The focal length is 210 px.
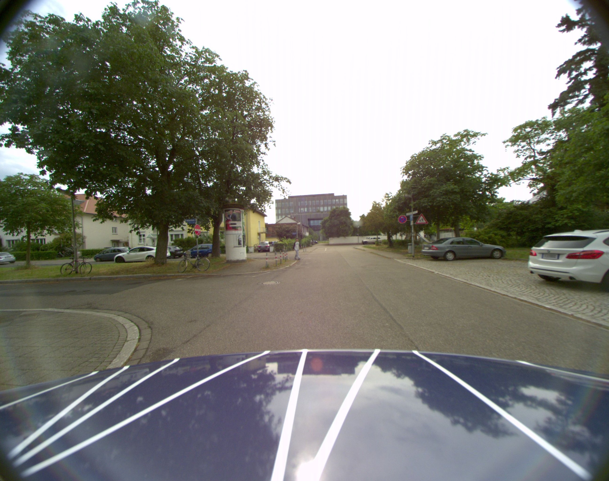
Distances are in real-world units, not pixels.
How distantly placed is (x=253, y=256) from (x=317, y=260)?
11.0 meters

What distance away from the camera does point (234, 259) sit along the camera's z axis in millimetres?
14525

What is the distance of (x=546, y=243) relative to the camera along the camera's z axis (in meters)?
6.40

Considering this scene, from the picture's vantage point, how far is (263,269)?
12269mm

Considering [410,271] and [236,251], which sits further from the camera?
[236,251]

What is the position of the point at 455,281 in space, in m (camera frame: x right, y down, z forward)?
(5.73, 1.47, 8.18)

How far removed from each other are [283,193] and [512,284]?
15.1m

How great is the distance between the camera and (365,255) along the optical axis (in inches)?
827

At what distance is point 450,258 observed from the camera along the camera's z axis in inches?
501

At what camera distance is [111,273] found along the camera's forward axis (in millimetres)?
12155

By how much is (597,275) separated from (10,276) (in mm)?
25695

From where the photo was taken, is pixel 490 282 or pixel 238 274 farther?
pixel 238 274

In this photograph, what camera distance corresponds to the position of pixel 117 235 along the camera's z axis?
39210mm

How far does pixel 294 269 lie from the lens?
476 inches

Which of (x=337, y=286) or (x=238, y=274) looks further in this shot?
(x=238, y=274)

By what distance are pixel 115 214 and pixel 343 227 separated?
46360 millimetres

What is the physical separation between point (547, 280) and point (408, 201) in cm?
1119

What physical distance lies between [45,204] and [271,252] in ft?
65.1

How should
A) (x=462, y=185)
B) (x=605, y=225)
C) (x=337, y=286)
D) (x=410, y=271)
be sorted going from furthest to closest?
1. (x=605, y=225)
2. (x=462, y=185)
3. (x=410, y=271)
4. (x=337, y=286)

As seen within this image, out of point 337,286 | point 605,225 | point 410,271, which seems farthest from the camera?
point 605,225

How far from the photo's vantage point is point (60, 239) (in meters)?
30.8

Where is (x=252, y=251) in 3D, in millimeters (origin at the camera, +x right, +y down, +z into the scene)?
(-7243, 1201, 29211)

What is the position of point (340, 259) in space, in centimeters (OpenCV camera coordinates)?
(269, 130, 1667)
